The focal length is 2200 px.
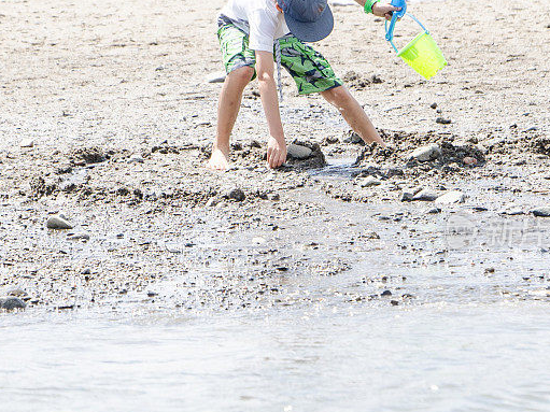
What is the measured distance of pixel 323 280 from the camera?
25.5 feet

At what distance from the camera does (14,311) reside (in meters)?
7.28

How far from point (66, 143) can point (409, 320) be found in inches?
263

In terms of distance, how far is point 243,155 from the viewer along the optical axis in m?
11.9

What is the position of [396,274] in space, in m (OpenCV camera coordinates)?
(0.43, 0.25, 7.84)

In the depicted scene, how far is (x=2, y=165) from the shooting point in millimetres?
12091

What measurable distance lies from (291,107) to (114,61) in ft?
13.6

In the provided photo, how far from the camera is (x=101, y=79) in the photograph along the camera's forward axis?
1738 cm

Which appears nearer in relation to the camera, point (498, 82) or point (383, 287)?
point (383, 287)

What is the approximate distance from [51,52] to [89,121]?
5249mm

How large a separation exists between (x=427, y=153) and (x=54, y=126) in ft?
12.4

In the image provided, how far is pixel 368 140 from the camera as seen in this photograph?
11940 millimetres

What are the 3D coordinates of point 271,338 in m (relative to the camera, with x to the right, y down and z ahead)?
(-0.01, 0.39, 6.46)

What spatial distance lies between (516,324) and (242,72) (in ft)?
15.5

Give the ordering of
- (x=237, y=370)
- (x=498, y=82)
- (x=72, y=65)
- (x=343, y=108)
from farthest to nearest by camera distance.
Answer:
(x=72, y=65) → (x=498, y=82) → (x=343, y=108) → (x=237, y=370)

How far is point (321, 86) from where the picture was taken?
37.5ft

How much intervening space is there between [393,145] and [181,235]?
300cm

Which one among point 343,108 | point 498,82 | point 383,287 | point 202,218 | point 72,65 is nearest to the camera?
point 383,287

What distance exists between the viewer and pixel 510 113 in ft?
45.1

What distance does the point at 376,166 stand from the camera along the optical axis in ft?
37.1

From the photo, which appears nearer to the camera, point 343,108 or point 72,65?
point 343,108

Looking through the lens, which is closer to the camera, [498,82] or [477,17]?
[498,82]

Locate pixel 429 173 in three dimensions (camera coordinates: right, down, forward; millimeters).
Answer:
(762, -159, 10831)
